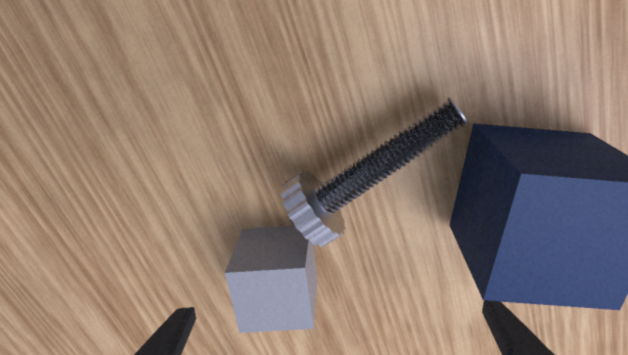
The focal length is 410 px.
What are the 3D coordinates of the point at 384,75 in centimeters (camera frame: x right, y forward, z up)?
(3.4, 19.6, 4.9)

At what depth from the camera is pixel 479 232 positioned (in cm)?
18.4

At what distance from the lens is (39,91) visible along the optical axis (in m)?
0.211

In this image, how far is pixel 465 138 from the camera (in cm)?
20.7

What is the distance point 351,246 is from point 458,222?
0.205ft

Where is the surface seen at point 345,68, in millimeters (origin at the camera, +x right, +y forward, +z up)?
(15, 196, 52)

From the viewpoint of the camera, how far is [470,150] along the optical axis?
20.5cm

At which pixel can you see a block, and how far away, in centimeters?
(273, 280), 20.3 centimeters

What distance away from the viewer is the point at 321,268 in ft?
0.813

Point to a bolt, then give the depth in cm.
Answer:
[350, 184], 19.5 cm

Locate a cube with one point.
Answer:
(556,216)

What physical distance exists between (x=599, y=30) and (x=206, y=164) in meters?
0.202

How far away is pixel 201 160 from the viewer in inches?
8.73

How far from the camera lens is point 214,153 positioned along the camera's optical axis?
21.9 centimetres

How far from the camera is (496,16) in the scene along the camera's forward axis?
0.596ft
